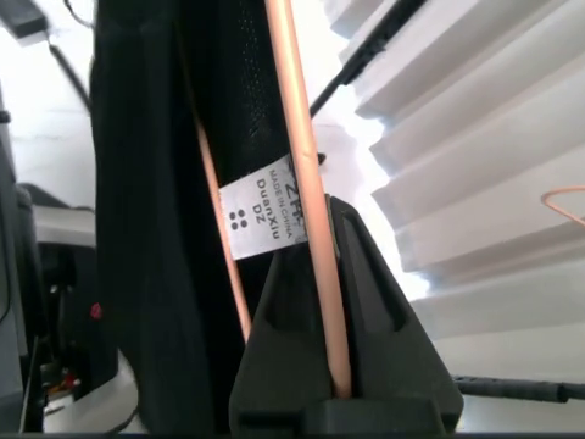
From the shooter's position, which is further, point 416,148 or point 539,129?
point 416,148

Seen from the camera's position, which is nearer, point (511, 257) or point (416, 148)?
point (511, 257)

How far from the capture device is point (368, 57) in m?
0.85

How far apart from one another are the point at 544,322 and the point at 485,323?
0.15 meters

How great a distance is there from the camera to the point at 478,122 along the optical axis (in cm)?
109.2

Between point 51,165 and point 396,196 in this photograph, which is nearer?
point 51,165

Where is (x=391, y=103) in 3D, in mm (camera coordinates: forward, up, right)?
(1387, 410, 347)

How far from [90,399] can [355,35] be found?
4.681 feet

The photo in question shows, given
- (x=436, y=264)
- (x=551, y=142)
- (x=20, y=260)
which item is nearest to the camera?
(x=20, y=260)

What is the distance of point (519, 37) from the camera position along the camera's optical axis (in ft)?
3.25

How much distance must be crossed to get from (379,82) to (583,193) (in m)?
0.73

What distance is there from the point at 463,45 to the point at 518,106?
0.900ft

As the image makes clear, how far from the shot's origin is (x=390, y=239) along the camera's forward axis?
135.1 cm

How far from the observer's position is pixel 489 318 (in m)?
1.05

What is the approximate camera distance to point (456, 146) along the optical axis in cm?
113.0

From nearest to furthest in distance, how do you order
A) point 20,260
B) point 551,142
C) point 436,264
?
point 20,260
point 551,142
point 436,264

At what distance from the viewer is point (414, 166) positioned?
127.7 cm

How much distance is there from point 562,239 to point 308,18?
1182mm

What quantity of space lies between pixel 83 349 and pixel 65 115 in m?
0.66

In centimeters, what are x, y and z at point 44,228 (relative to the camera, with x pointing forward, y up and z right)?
(75.4, -1.8, -48.6)

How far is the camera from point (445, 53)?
3.845 feet

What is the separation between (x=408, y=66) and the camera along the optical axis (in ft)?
4.10

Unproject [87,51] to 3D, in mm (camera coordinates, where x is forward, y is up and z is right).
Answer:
(1133, 493, -604)
